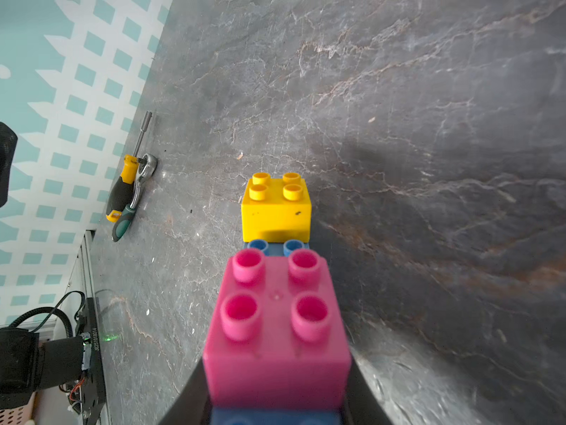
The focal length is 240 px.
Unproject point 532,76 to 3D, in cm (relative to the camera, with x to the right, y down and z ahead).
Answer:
(10.3, -5.2, 10.3)

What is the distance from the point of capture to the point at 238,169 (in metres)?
0.220

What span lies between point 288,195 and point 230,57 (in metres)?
0.224

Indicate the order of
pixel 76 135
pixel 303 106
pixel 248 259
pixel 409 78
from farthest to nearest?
pixel 76 135 > pixel 303 106 > pixel 409 78 > pixel 248 259

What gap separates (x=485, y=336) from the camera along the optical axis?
101 millimetres

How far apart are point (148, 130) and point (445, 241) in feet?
1.453

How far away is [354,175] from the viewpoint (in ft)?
0.480

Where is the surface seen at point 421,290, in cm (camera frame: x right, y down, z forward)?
(6.5, 3.4, 11.6)

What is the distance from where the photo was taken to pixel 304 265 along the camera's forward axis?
7.6 centimetres

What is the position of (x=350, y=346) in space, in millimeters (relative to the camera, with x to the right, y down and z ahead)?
(36, 68, 133)

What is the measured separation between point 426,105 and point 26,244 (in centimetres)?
77.4

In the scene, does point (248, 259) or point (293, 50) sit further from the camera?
point (293, 50)

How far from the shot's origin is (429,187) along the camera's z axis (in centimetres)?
12.1

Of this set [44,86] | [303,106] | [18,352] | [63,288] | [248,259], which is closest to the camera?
[248,259]

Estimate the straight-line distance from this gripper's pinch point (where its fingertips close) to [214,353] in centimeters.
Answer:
4.8

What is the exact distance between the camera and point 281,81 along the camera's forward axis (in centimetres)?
20.1

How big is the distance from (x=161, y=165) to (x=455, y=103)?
0.345 metres

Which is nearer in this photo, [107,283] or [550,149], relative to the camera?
[550,149]

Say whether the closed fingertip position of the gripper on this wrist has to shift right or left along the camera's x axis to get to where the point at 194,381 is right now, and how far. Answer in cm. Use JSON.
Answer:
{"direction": "left", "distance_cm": 2.1}

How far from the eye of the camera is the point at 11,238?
0.488 metres

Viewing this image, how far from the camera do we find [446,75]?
123 mm

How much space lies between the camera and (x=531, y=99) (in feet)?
0.335

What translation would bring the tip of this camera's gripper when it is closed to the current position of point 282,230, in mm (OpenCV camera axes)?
(4, -41, 14)

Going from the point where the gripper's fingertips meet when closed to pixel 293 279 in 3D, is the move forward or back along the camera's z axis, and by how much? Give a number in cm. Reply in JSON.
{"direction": "back", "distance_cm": 2.5}

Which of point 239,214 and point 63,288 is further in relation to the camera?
point 63,288

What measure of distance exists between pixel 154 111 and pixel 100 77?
20.4 centimetres

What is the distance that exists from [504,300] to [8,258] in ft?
2.662
